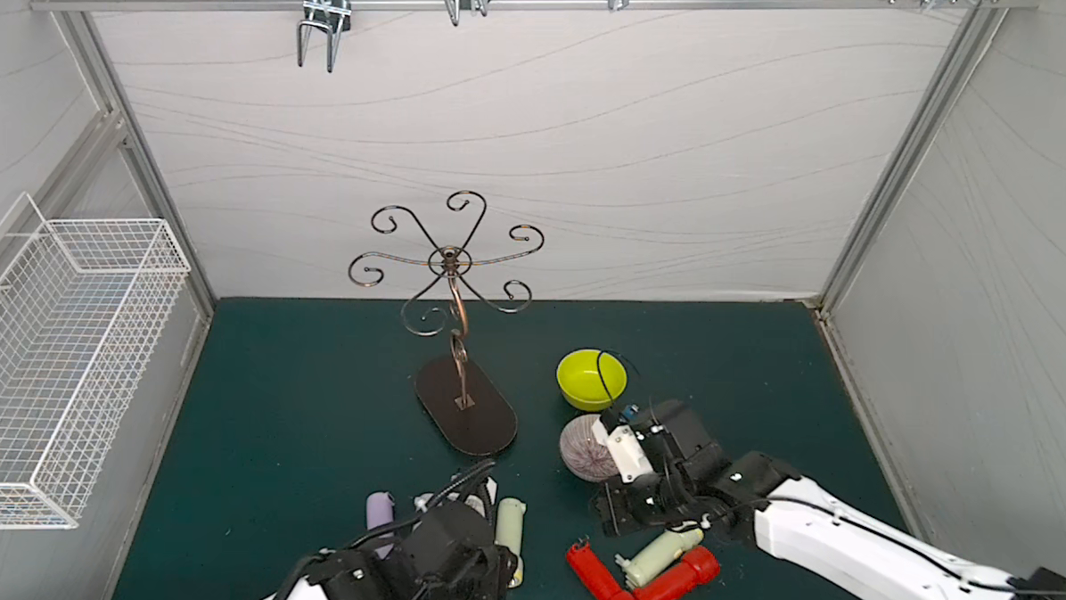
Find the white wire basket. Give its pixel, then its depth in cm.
(5, 406), 69.7 cm
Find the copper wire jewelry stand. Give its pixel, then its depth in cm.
(449, 258), 84.2 cm
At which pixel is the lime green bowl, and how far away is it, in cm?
(584, 375), 109.7 cm
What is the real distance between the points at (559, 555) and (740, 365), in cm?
49.5
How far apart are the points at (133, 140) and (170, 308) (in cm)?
36.3
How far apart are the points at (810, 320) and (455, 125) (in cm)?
75.6
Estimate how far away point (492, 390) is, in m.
1.083
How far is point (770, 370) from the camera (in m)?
1.149
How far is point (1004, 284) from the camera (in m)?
0.855
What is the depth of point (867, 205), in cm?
110.0
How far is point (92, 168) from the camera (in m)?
0.868
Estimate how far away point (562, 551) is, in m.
0.900
